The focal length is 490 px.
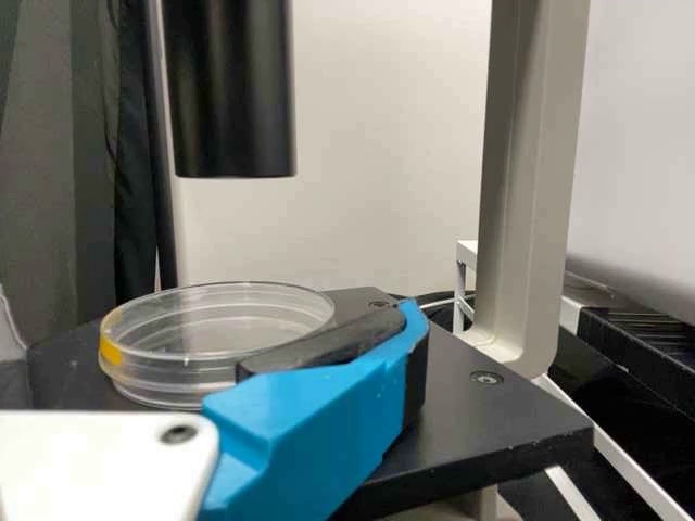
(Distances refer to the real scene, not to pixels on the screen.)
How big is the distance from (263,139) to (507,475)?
0.430 ft

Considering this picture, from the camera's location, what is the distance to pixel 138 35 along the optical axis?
955mm

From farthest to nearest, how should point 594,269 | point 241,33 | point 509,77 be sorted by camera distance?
point 594,269 → point 509,77 → point 241,33

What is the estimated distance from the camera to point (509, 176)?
0.732 feet

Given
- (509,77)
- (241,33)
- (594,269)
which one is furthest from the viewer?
(594,269)

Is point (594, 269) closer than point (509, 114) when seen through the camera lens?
No

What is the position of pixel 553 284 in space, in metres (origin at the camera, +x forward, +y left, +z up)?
(0.220, -0.094, -0.013)

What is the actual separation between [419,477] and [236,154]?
115 mm

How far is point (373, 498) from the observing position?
13.0cm

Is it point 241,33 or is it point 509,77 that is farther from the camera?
point 509,77

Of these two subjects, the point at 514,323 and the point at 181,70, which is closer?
the point at 181,70

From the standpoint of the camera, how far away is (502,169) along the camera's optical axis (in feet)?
0.744

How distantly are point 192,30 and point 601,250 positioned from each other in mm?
287

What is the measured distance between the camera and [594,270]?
333 millimetres

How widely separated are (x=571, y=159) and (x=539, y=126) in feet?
0.067

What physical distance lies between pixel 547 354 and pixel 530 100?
114 millimetres

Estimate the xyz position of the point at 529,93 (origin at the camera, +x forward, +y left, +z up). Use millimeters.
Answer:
(210, -80, 70)

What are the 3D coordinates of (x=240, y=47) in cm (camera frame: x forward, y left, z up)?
(16.0, 3.3, 6.8)

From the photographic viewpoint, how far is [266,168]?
0.170 m

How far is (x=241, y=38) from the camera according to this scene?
159mm

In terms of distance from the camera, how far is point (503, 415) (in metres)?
0.159

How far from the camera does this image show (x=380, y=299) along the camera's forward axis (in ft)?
0.888

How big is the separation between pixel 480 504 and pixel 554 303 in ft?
0.300
